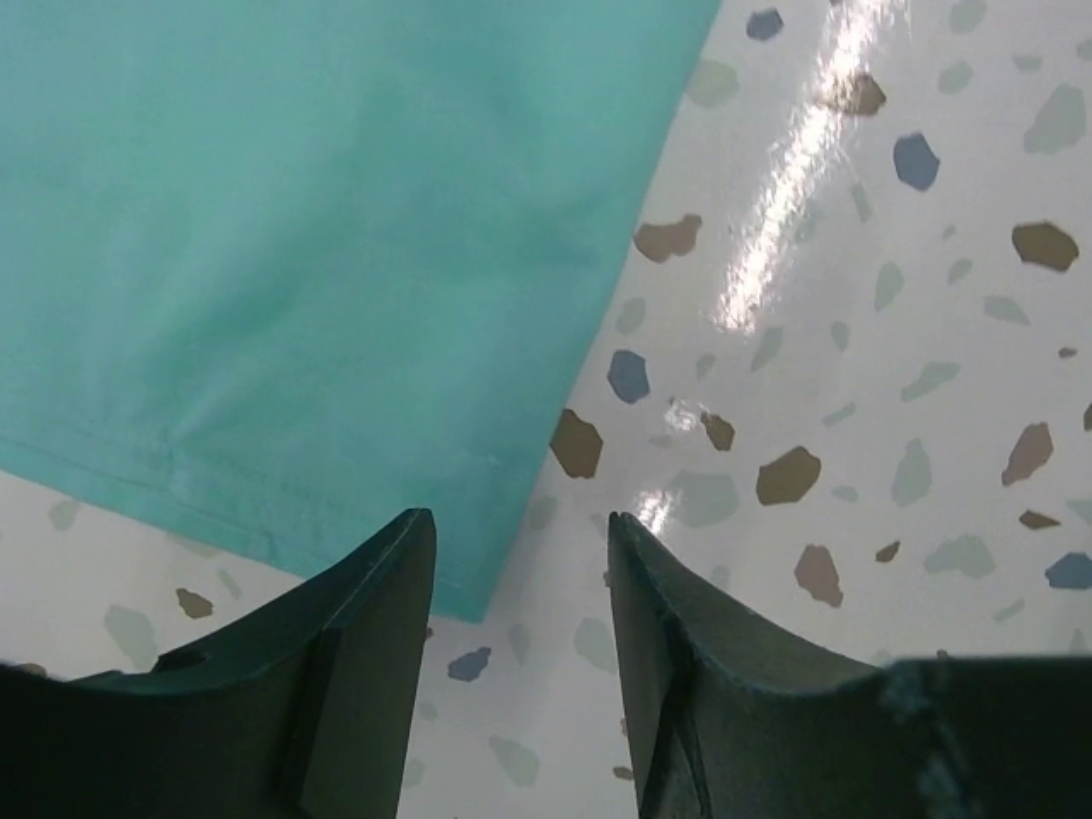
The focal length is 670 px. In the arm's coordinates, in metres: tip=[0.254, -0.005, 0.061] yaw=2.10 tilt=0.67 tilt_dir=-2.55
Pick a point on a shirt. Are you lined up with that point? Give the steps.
Shirt: at (307, 256)
Spot straight below the gripper: (535, 466)
Offset right in the picture: about -0.065 m
Offset up in the picture: about 0.061 m
Picture right, in the arm's axes = (cos(yaw), sin(yaw)) = (cos(2.10), sin(2.10)) = (-0.505, 0.863)
Picture up, in the arm's axes = (-sin(yaw), cos(yaw)) = (-0.863, -0.505)
Move = offset right * picture right + offset up * picture up = -0.065 * (-0.505, 0.863) + 0.061 * (-0.863, -0.505) = (-0.020, -0.087) m
Goal = tip + move = (0.254, -0.005) + (-0.020, -0.087) = (0.234, -0.092) m
Distance to move = sqrt((-0.020)^2 + (-0.087)^2) = 0.089 m
Lined up (within 0.02 m)? 0.089 >= 0.02, so no
